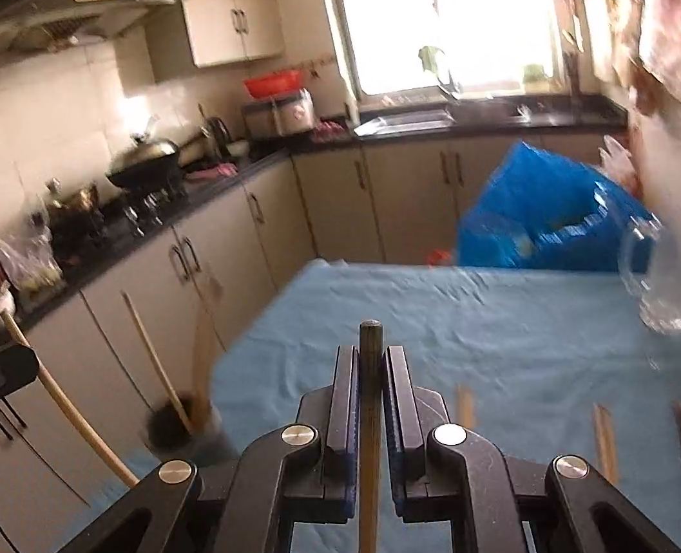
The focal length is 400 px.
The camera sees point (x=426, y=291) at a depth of 62.2 cm.
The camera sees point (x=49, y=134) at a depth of 116.2 cm.
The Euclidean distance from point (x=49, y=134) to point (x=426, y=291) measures 149.8 cm.
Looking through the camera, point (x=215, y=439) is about 32.8 cm away.
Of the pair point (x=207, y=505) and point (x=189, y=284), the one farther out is point (x=189, y=284).
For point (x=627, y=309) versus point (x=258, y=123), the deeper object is point (x=258, y=123).
